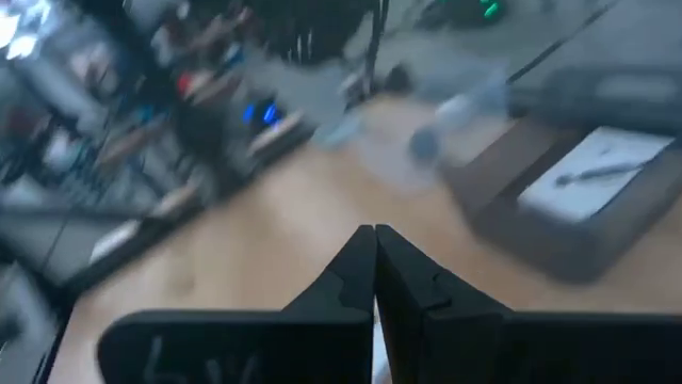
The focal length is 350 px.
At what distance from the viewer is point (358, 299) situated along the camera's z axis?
0.205 ft

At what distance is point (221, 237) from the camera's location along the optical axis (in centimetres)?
57.9

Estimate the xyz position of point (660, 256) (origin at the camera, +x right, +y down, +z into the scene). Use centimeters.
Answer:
(24.0, 4.7, 25.7)

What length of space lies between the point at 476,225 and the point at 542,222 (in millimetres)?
60

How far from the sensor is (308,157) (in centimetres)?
67.2

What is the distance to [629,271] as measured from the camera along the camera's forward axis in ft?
0.847

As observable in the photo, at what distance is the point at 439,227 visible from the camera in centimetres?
38.1

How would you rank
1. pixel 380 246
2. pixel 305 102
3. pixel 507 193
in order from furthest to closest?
pixel 305 102, pixel 507 193, pixel 380 246

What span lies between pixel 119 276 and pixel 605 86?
2.516 ft

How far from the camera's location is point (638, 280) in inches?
9.87

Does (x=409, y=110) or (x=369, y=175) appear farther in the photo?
(x=409, y=110)

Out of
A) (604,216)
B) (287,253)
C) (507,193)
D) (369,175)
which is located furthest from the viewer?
(369,175)

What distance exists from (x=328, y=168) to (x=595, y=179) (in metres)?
0.385

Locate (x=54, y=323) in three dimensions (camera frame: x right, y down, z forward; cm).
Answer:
(-46.7, 21.4, 56.3)

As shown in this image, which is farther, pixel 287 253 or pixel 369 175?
pixel 369 175

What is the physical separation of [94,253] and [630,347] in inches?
31.26

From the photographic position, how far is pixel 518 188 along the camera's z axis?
1.184 feet

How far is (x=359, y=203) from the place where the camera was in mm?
479

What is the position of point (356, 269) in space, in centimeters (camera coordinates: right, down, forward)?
(0.4, 1.6, 7.5)

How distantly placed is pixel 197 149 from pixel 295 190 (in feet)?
0.682

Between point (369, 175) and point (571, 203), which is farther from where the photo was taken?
point (369, 175)

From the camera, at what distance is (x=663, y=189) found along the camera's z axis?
0.276 meters

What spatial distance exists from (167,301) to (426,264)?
0.516 m
